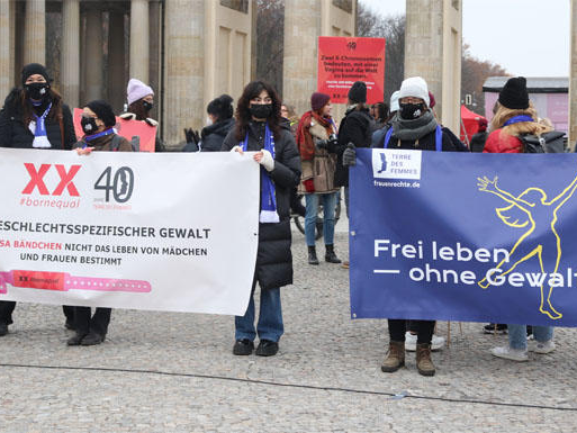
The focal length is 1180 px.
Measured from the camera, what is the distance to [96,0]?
52.6 meters

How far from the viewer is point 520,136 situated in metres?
8.26

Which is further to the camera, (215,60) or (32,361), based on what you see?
(215,60)

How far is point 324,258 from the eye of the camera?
1543 centimetres

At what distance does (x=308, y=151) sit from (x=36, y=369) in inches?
290

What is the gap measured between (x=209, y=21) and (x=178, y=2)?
1.03 meters

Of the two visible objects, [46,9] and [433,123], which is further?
[46,9]

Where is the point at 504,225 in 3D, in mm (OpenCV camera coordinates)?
(1419, 59, 7706)

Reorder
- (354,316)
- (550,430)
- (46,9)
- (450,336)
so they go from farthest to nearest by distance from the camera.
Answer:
(46,9) > (450,336) > (354,316) > (550,430)

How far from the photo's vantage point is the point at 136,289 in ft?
28.5

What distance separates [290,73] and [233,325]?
74.7 ft

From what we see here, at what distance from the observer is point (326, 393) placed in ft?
24.3

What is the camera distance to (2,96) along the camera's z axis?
4620cm

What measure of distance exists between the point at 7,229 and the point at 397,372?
10.3 ft

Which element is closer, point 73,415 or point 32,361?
point 73,415

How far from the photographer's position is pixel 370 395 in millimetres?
7358

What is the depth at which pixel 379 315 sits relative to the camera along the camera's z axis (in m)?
7.99

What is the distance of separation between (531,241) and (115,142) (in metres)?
3.39

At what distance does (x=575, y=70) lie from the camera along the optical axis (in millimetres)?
28751

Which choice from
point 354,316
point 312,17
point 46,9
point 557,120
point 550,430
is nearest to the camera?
point 550,430

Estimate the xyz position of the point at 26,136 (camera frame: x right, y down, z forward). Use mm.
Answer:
(-2047, -625, 9361)

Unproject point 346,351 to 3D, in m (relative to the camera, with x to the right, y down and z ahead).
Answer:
(0.44, 1.01, 8.87)

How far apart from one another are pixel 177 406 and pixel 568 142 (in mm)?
24382
